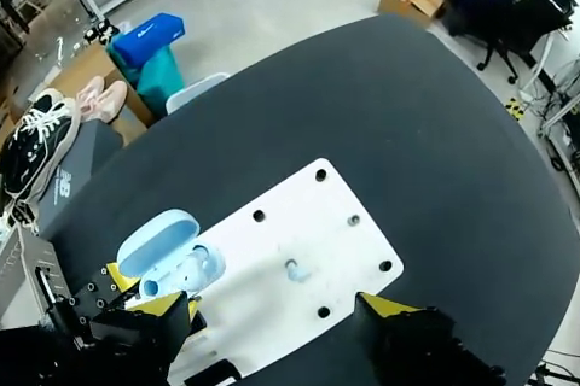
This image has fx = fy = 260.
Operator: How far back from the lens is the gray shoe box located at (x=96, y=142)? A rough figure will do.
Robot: ~50 cm
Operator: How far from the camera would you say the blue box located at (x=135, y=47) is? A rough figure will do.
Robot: ~88 cm
